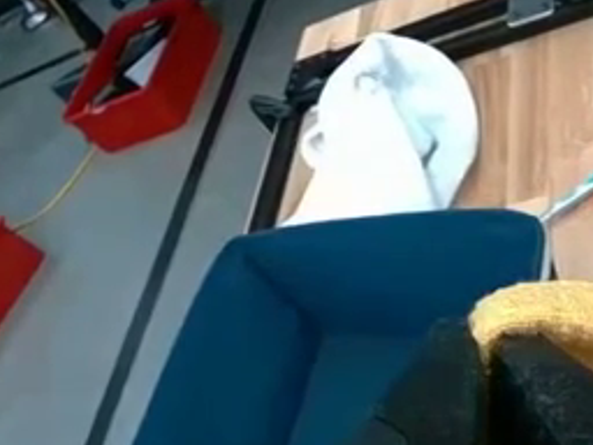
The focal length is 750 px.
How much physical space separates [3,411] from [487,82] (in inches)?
76.69

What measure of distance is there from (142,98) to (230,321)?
83.99 inches

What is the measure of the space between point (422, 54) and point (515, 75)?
0.10m

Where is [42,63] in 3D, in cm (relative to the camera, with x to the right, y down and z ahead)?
(-120.3, -76.5, 380.4)

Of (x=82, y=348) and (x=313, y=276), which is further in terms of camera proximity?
(x=82, y=348)

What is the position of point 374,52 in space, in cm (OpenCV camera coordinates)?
(8.6, -18.3, 80.7)

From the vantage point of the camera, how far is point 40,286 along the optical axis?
8.431 feet

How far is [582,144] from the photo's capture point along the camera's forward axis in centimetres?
64.8

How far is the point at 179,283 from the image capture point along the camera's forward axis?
84.66 inches

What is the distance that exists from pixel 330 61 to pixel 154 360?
1.27 metres

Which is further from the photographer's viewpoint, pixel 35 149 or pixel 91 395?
pixel 35 149

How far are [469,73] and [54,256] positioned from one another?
83.31 inches

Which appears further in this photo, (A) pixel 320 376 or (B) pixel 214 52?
(B) pixel 214 52

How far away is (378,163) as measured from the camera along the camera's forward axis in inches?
26.87

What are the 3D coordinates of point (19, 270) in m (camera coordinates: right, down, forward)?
(-0.904, 0.158, 2.618)

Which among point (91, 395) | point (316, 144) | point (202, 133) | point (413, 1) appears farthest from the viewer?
point (202, 133)

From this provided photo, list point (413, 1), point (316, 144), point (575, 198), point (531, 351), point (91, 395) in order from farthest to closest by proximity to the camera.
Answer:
point (91, 395) → point (413, 1) → point (316, 144) → point (575, 198) → point (531, 351)

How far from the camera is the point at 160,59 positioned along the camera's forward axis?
2680mm

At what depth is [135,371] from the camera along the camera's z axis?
2033 mm

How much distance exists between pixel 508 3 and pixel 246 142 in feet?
5.33

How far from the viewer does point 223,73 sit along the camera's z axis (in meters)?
2.76

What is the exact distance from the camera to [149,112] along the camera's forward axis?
2.68 m

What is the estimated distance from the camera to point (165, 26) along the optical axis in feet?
9.39
